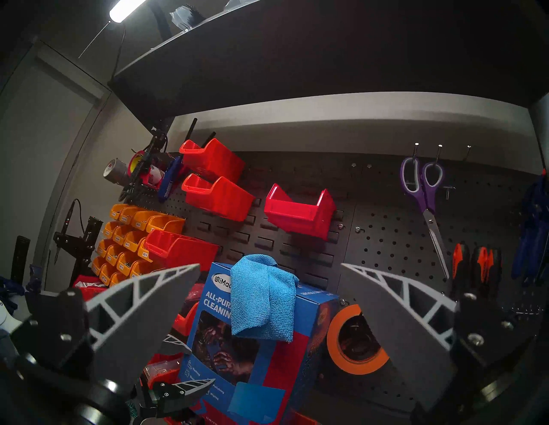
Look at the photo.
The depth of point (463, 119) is 19.3 inches.
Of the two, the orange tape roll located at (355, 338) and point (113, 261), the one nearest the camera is the orange tape roll located at (355, 338).
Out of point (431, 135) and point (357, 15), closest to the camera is point (357, 15).
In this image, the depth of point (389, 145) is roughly 22.3 inches.
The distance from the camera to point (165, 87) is 27.4 inches.
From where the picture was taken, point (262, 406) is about 8.9 inches away.
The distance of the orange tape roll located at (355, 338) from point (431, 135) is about 22.1 inches.
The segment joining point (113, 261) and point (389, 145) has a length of 38.1 inches.
